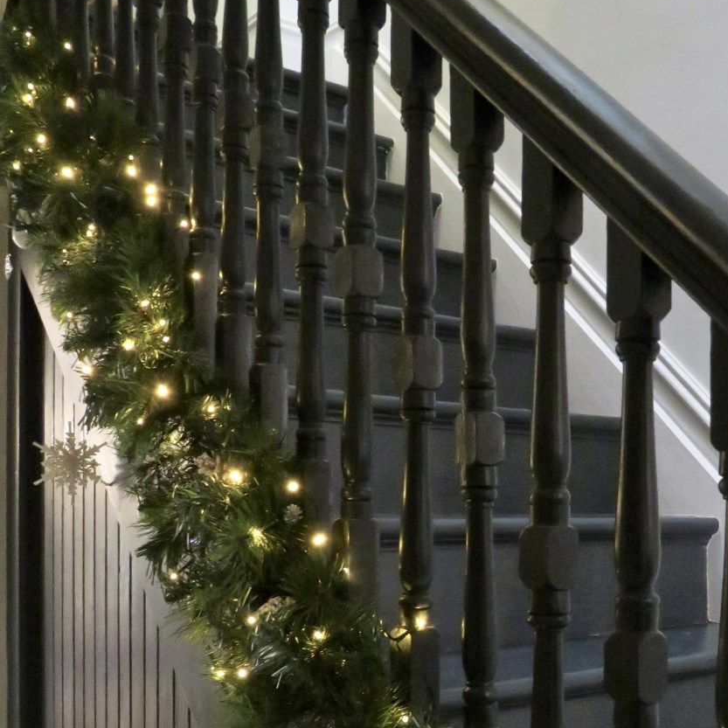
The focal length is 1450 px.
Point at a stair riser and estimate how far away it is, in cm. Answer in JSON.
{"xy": [582, 595], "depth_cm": 206.3}
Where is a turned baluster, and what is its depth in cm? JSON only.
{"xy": [552, 510], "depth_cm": 141.0}
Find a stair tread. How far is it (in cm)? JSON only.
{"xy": [590, 660], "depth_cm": 188.5}
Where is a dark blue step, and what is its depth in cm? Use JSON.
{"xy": [675, 710], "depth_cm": 192.5}
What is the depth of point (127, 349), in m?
1.785
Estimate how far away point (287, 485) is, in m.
1.629
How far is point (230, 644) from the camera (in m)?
1.588
